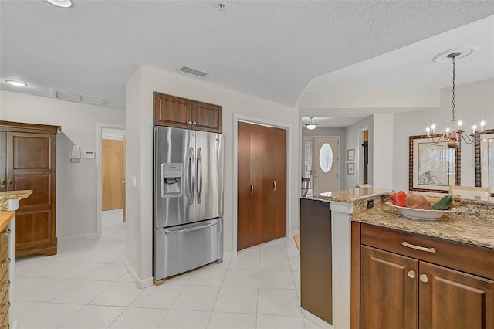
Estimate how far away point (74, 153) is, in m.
3.878
